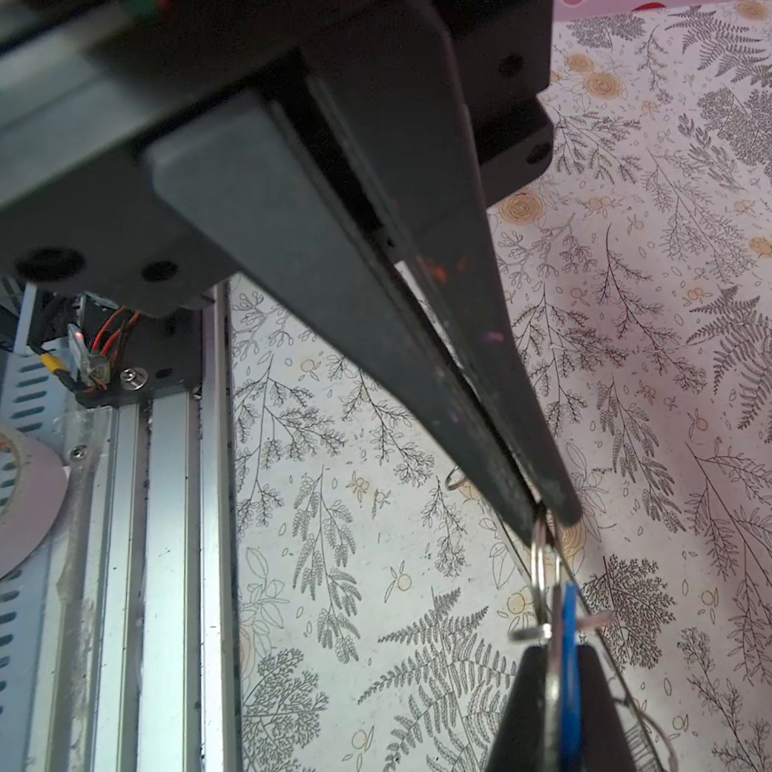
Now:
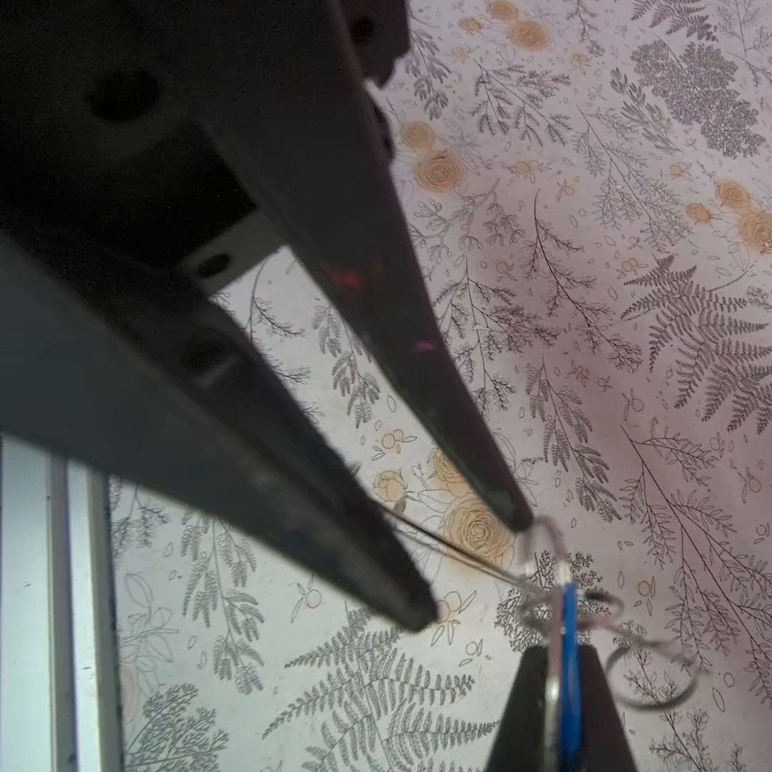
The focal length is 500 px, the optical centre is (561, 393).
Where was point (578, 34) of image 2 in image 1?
[648, 83]
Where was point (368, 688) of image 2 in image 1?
[451, 668]
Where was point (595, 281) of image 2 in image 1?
[663, 308]
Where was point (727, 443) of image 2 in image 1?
out of view
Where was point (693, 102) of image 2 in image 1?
[757, 144]
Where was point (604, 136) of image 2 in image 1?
[672, 176]
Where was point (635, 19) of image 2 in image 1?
[701, 69]
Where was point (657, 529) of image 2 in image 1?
[720, 543]
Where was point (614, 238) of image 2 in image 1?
[680, 269]
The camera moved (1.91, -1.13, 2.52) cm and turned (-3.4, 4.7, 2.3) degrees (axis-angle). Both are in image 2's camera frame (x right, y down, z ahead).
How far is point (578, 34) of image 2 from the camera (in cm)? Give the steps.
Same point in image 1: (648, 83)
Lens distortion: small, but non-square pixels can throw off triangulation
Estimated depth ≈ 47.7 cm
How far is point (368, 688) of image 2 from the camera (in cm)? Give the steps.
Same point in image 1: (451, 668)
Lens distortion: small, but non-square pixels can throw off triangulation
Estimated depth ≈ 25.1 cm
